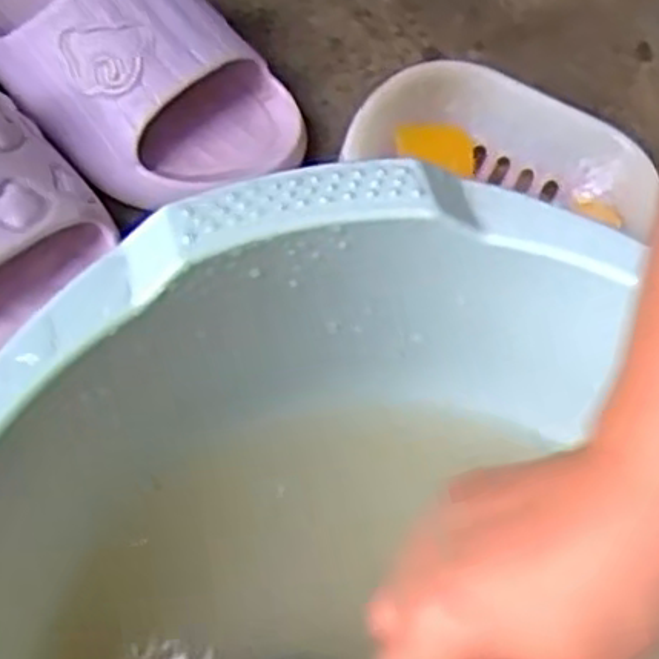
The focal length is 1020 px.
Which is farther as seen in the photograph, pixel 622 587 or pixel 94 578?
pixel 94 578

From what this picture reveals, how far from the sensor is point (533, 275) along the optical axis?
0.377 meters

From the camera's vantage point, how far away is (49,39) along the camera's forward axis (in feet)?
1.706

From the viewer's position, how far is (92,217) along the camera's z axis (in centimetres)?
49.9

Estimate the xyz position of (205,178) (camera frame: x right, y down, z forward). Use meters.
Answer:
(-0.065, -0.079, 0.535)

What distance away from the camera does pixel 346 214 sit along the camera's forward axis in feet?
1.162

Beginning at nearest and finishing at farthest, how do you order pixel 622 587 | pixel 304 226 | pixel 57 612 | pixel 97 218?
1. pixel 622 587
2. pixel 304 226
3. pixel 57 612
4. pixel 97 218

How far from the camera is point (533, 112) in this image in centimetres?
52.4

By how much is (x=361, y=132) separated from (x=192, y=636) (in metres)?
0.257

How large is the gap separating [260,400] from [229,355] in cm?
3.7

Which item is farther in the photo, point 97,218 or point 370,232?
point 97,218

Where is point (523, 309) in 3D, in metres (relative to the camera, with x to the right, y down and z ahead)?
(0.075, -0.008, 0.393)

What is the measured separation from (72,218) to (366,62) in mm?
211

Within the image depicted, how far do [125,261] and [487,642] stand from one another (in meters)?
0.172

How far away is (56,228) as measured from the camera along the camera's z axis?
47.7cm

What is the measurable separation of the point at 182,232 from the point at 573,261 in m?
0.140

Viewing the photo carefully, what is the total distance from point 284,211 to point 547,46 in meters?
0.323

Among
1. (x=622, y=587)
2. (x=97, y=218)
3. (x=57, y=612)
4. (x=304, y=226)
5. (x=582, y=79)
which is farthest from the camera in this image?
(x=582, y=79)

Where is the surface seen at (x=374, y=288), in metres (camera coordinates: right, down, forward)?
(0.017, -0.016, 0.390)

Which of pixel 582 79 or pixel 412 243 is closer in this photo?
pixel 412 243

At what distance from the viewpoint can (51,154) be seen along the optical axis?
1.661 feet

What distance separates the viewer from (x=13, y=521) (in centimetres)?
37.7

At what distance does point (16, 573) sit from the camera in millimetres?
380
